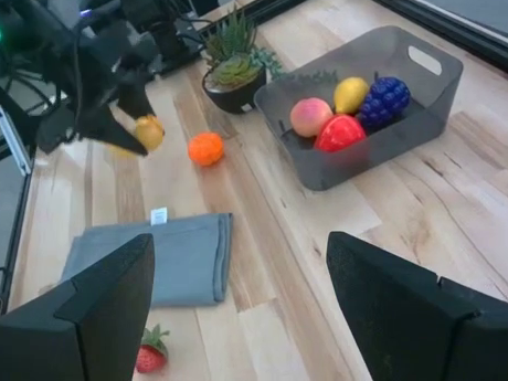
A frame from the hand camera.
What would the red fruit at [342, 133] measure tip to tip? 5.2 cm
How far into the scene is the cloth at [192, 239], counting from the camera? 44.0 cm
